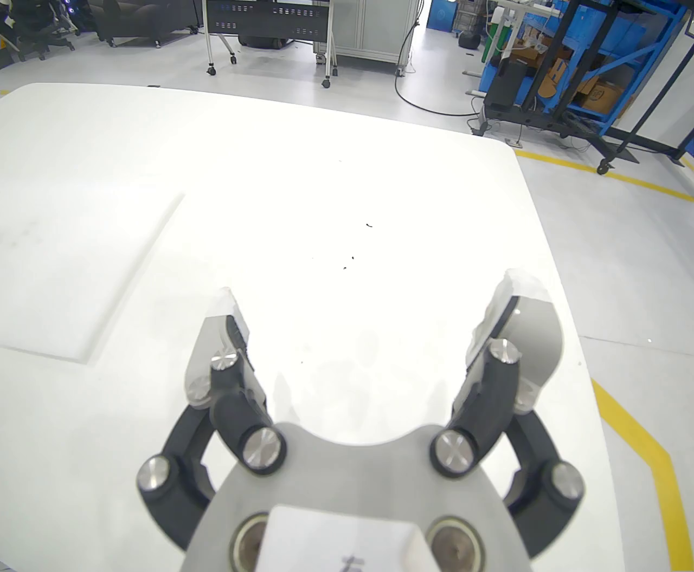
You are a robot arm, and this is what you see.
the point at 377,69 depth (from camera):
8.5 ft.
the point at 362,69 camera range:
8.4 ft.
viewer distance to the point at 197,87:
6.5 ft.
the point at 124,244 camera range:
0.8 ft.
the point at 591,190 observed depth:
5.3 ft.
